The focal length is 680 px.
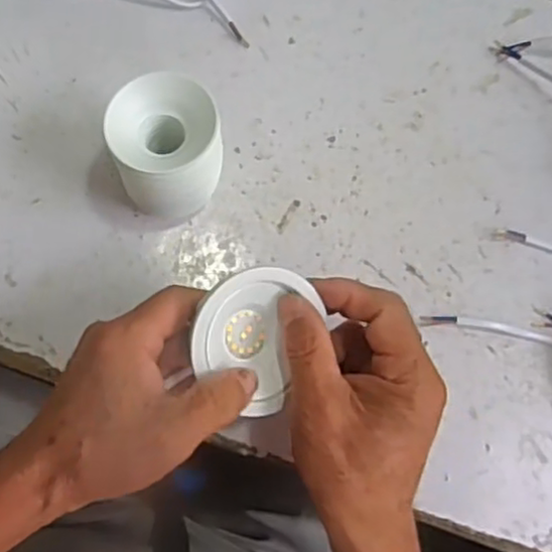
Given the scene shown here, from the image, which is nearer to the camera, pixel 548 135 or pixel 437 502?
pixel 437 502

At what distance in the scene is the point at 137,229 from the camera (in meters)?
0.403

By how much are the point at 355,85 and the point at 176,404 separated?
248mm

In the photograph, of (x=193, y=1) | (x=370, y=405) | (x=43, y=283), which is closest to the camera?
(x=370, y=405)

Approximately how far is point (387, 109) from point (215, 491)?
0.313m

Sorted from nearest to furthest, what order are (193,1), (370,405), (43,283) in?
(370,405) < (43,283) < (193,1)

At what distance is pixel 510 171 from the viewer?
45.6 centimetres

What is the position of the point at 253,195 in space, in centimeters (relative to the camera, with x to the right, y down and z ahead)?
(-1.6, -5.0, 41.9)

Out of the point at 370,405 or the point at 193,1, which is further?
the point at 193,1

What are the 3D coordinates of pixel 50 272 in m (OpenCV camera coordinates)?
(-0.135, -0.003, 0.388)

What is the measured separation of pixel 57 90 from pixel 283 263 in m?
0.177

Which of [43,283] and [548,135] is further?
[548,135]

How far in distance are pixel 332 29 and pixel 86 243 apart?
0.213 metres

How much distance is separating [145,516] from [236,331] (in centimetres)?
22.2

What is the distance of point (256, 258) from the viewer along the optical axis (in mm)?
413

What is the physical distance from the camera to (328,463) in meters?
0.322

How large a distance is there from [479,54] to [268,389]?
0.267 metres

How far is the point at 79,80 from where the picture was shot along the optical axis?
15.94 inches

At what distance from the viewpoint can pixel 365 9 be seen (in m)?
0.451

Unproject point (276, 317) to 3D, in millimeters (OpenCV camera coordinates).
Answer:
(-2, 20, 348)

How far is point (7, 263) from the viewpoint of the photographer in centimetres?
38.3

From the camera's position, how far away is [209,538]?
0.496 m

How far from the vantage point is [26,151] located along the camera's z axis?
1.288 feet
